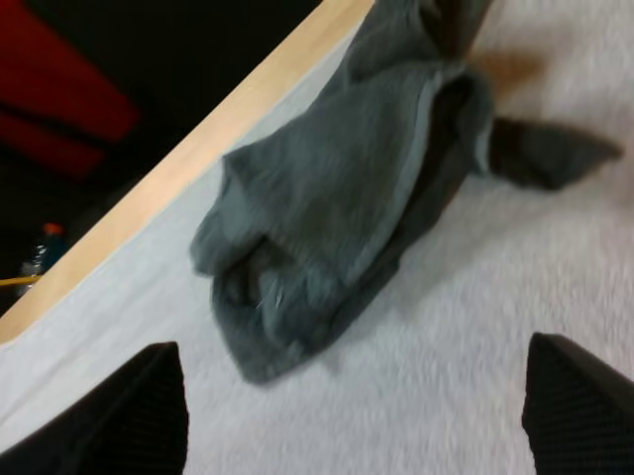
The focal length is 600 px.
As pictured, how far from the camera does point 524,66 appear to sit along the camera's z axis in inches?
14.17

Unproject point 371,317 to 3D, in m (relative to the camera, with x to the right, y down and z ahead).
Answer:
(0.032, 0.047, 0.400)

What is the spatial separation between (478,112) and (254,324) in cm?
23.0

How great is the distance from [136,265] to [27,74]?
82.2 centimetres

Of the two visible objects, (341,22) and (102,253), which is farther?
(102,253)

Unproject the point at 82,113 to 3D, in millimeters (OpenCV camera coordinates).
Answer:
(-535, -297, 1347)

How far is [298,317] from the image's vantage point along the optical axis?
427 mm

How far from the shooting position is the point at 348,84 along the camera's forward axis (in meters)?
0.38

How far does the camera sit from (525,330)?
326 mm

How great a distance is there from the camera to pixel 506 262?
34.3 centimetres

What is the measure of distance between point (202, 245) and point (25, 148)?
1.17 meters

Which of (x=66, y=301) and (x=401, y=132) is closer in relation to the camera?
(x=401, y=132)

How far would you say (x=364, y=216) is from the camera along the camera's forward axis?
383 millimetres

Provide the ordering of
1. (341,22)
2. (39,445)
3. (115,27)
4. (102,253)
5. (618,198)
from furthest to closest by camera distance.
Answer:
1. (115,27)
2. (102,253)
3. (341,22)
4. (618,198)
5. (39,445)

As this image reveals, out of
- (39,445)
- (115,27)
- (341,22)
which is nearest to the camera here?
(39,445)

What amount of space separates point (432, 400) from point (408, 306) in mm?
60

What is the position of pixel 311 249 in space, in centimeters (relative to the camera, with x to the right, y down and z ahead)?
(-0.9, 0.2, 41.4)

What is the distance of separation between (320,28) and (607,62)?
224 mm

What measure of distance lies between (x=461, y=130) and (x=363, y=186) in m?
0.07

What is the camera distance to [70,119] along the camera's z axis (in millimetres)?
1365

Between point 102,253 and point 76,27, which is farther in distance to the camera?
point 76,27

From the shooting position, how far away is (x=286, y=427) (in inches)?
17.01

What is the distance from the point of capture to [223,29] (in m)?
1.04
